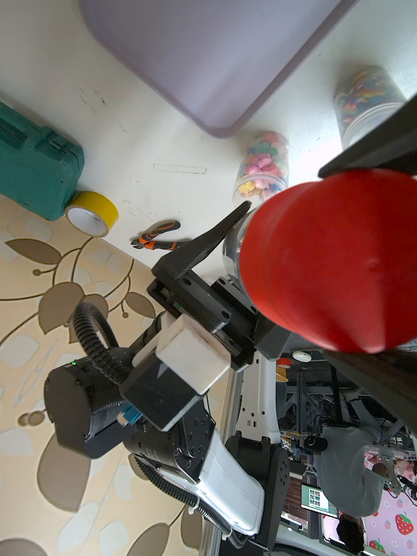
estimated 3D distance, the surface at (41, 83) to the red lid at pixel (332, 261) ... 45.7 centimeters
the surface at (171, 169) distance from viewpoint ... 40.0 centimeters
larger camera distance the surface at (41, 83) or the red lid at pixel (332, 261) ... The surface at (41, 83)
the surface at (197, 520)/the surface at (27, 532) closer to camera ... The surface at (27, 532)
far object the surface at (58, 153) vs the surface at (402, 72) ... The surface at (58, 153)
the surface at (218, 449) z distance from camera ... 28.6 centimeters
